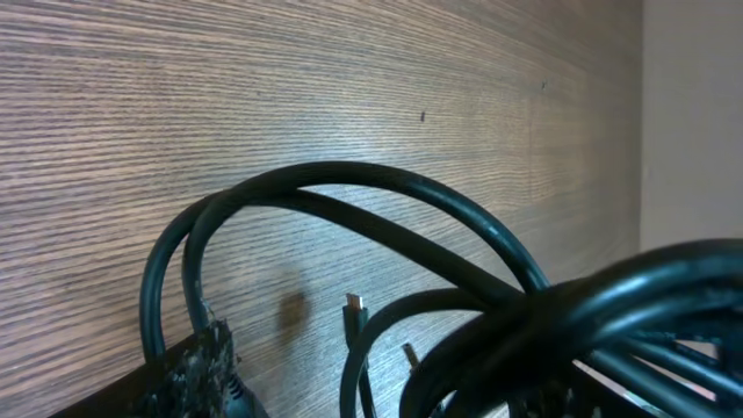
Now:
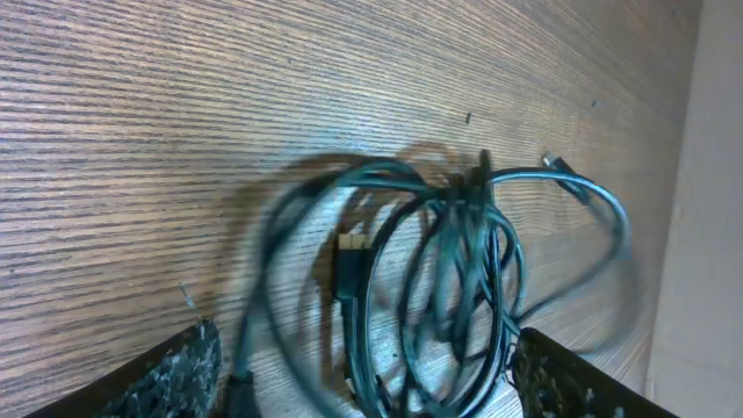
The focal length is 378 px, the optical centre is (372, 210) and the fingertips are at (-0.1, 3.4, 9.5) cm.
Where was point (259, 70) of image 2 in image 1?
[235, 105]
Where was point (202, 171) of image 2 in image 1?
[198, 193]
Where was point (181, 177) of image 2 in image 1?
[183, 199]
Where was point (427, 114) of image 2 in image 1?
[385, 119]
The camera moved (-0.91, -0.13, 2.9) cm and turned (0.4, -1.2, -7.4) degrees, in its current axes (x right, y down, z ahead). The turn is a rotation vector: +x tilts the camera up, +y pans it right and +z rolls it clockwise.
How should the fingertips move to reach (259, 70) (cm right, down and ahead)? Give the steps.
Match in image 1: (235, 105)
Lens distortion: small
Without the rotation = (235, 105) rotated by (-0.4, 1.2, 7.4) degrees = (258, 92)
Disparity in y = 92 − 70 = 22 px
Pixels from centre = 92 − 210 = -118 px
Depth = (focal length × move down − pixels from centre × move ahead) ÷ disparity = (378 × (-0.13) − (-118) × 2.9) ÷ 22 = (-49.14 − (-342.2)) ÷ 22 = 293.06 ÷ 22 = 13.3 cm
Right of the camera = (x − centre x) × depth ÷ focal length = (259 − 372) × 13.3 ÷ 378 = -4.0 cm
Down from the camera = (y − centre y) × depth ÷ focal length = (70 − 210) × 13.3 ÷ 378 = -4.9 cm
From the fingertips = (right, down, depth) − fingertips = (-4.0, -4.9, 13.3) − (-0.1, 3.4, 9.5) = (-3.9, -8.3, 3.8) cm
Between the fingers? no
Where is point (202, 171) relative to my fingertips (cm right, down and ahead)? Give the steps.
Match in image 1: (198, 193)
Lens distortion: small
Without the rotation = (198, 193) rotated by (-0.4, 1.2, 7.4) degrees = (211, 174)
Disparity in x = 211 − 202 = 9 px, too small to triangulate
Depth ≈ 11.8 cm
Right of the camera = (x − centre x) × depth ÷ focal length = (202 − 372) × 11.8 ÷ 378 = -5.3 cm
Down from the camera = (y − centre y) × depth ÷ focal length = (171 − 210) × 11.8 ÷ 378 = -1.2 cm
From the fingertips = (right, down, depth) − fingertips = (-5.3, -1.2, 11.8) − (-0.1, 3.4, 9.5) = (-5.2, -4.6, 2.3) cm
Between the fingers? no
